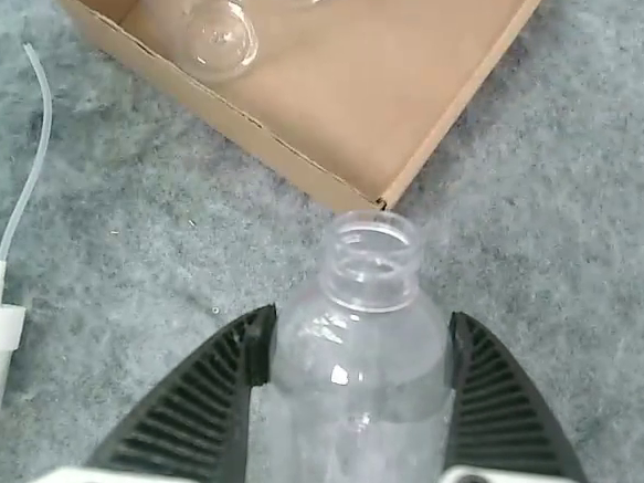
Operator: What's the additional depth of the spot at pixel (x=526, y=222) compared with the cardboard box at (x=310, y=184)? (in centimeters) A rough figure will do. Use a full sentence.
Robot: The additional distance from the camera to the spot at pixel (x=526, y=222), beyond the cardboard box at (x=310, y=184), is 3 centimeters.
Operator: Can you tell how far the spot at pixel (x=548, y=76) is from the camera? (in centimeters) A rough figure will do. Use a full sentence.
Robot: The spot at pixel (x=548, y=76) lies at roughly 24 centimeters from the camera.
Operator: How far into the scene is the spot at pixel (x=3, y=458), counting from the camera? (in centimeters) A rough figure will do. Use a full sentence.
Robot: The spot at pixel (x=3, y=458) lies at roughly 20 centimeters from the camera.
